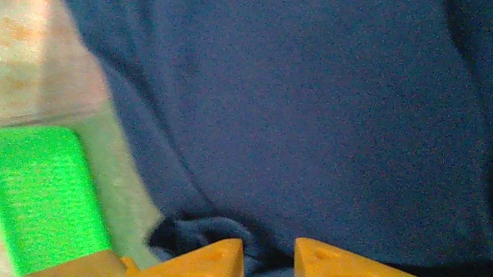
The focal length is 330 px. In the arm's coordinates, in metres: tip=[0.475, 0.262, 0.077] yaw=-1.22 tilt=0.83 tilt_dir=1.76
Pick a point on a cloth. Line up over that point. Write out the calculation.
Cloth: at (325, 88)
Going straight down, the gripper lands at: (361, 195)
Gap right in the picture ≈ -0.020 m
Gap up in the picture ≈ 0.038 m
Picture right, in the arm's axes = (cos(yaw), sin(yaw)) = (cos(-1.22), sin(-1.22)) = (0.344, -0.939)
Picture up, in the arm's axes = (-sin(yaw), cos(yaw)) = (0.939, 0.344)
Move = gap right · picture right + gap up · picture up = -0.020 · (0.344, -0.939) + 0.038 · (0.939, 0.344) = (0.029, 0.032) m
Target = tip + move = (0.475, 0.262) + (0.029, 0.032) = (0.504, 0.294) m
Length of the move = √(0.029² + 0.032²) = 0.043 m
Already lined up (within 0.02 m)? 0.043 ≥ 0.02, so no
